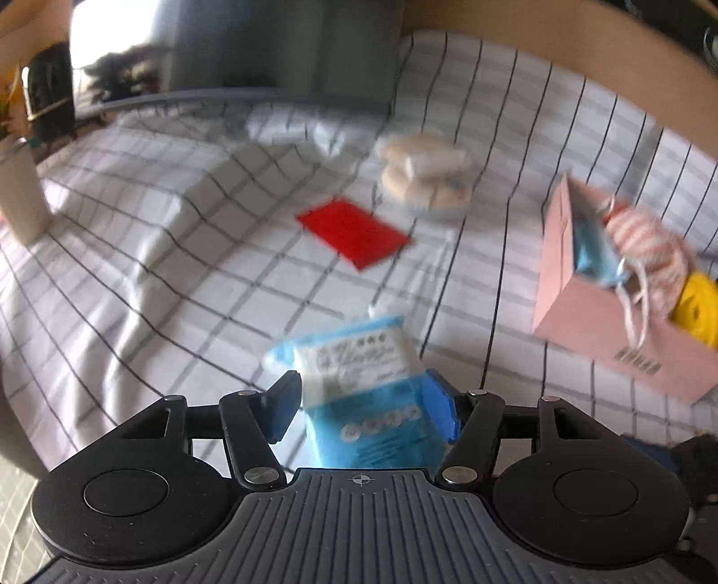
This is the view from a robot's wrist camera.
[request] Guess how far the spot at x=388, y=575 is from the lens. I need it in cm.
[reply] 3.7 centimeters
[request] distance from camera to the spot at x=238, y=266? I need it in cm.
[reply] 28.8 centimeters
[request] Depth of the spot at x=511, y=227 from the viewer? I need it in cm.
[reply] 34.6 centimeters
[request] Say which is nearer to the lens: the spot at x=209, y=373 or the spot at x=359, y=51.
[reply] the spot at x=209, y=373
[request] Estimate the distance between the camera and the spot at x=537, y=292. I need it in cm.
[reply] 28.2 centimeters
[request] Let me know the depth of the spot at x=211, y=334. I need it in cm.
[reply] 23.8 centimeters
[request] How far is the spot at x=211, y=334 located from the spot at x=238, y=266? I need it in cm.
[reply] 7.6 centimeters
